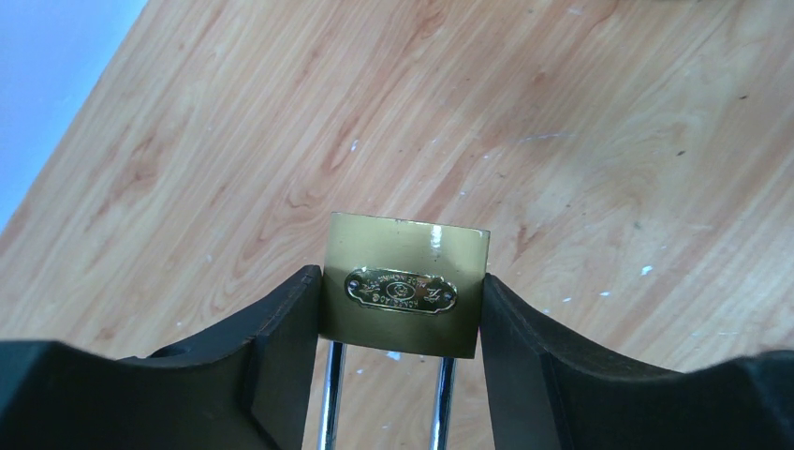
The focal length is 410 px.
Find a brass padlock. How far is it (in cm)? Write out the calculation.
Pixel: (404, 274)
Edge pixels: (394, 351), (410, 221)
Apparent size = sqrt((410 - 394)**2 + (351 - 221)**2) = 131 px
True size ~ 4.4 cm
Distance from the camera = focal length * true size / apparent size = 410 * 4.4 / 131 = 13.8 cm
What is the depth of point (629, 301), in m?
0.230
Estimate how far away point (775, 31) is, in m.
0.227
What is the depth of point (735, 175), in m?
0.222
